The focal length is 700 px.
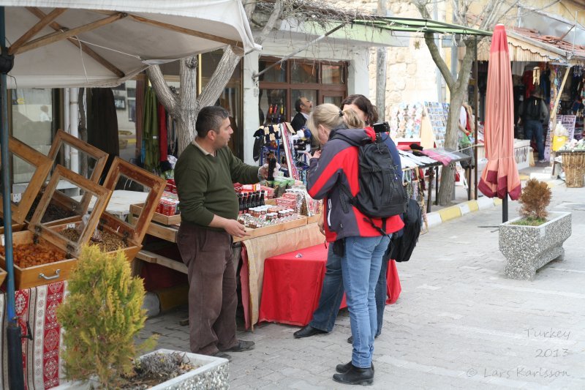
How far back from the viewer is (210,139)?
16.2ft

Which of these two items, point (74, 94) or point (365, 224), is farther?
point (74, 94)

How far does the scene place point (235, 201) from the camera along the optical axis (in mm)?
5125

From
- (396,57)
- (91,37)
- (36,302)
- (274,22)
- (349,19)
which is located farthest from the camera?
(396,57)

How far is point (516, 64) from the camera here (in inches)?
776

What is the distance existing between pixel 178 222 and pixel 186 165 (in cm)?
103

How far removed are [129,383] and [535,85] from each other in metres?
18.4

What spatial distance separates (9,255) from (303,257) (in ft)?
9.12

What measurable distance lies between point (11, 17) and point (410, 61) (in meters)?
14.9

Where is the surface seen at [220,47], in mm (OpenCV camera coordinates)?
(-536, -1100, 5195)

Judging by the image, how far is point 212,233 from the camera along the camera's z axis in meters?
5.00

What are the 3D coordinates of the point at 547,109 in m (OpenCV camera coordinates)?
(7.31, -2.45, 20.02)

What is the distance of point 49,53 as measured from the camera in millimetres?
5438

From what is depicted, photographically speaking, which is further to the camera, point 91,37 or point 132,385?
point 91,37

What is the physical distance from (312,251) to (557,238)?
3.39 m

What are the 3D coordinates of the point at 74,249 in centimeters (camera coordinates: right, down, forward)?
(-142, 35, 454)

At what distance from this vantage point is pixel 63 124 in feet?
29.6

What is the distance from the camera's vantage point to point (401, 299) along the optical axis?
22.5ft

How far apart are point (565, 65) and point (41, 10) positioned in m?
15.8

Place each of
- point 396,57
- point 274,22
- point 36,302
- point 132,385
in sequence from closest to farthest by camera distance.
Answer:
point 132,385
point 36,302
point 274,22
point 396,57

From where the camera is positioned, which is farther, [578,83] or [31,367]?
[578,83]

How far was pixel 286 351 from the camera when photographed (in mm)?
5387

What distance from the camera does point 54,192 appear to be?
5.08m
